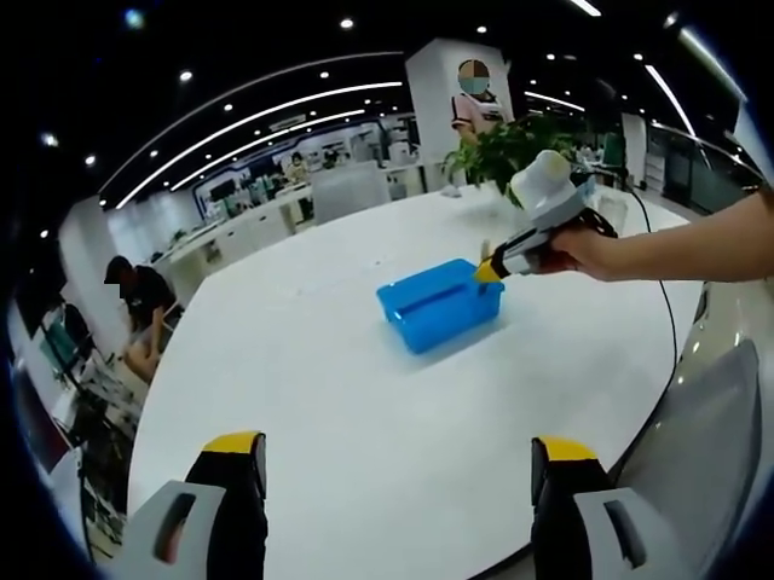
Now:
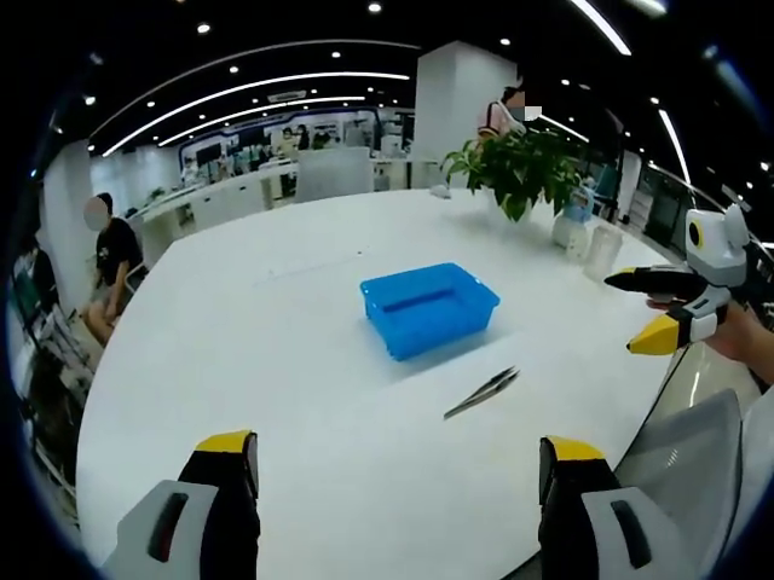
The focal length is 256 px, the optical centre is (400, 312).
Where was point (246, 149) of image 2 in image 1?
[259, 179]
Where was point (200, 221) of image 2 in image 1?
[227, 255]
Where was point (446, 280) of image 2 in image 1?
[457, 276]
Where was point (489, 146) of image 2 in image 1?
[483, 139]
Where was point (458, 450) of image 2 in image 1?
[474, 430]
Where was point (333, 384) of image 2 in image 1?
[359, 383]
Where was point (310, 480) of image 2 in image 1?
[340, 467]
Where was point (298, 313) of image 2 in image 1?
[325, 325]
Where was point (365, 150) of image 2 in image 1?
[373, 163]
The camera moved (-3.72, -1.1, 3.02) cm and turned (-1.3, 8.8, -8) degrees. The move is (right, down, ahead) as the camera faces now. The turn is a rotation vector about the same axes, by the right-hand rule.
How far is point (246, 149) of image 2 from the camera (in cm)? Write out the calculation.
Same point in image 1: (259, 179)
Lens distortion: too large to triangulate
Depth ~ 337.5 cm
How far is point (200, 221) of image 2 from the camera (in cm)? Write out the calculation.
Same point in image 1: (227, 255)
Lens distortion: too large to triangulate
Depth ~ 179.9 cm
